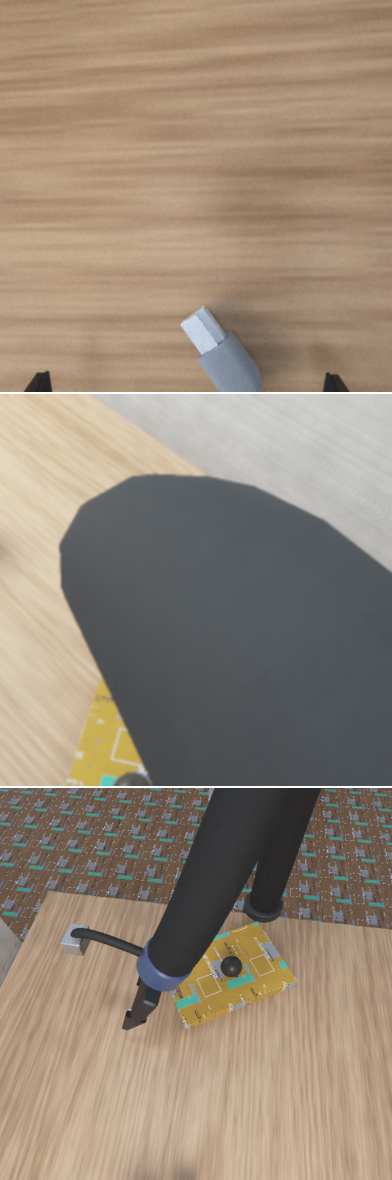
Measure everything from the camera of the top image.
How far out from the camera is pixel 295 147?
19.0cm

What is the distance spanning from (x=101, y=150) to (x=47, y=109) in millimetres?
32

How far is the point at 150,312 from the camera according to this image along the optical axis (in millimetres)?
194

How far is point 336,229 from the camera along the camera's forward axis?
18.6 centimetres

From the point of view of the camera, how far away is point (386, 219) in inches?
7.25

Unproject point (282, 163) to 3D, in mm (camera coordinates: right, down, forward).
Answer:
(37, -14, 190)

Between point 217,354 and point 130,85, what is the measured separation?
120 mm

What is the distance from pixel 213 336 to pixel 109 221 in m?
0.066

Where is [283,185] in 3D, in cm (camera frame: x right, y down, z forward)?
(3.7, -0.4, 19.0)

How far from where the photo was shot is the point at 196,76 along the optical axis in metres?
0.196

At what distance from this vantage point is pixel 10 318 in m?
0.201

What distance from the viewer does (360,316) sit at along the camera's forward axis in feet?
0.603

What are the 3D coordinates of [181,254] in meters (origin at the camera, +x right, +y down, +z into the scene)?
(-0.006, 0.025, 0.193)

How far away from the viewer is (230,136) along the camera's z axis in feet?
0.633

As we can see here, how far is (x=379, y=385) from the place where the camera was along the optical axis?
18.2 cm
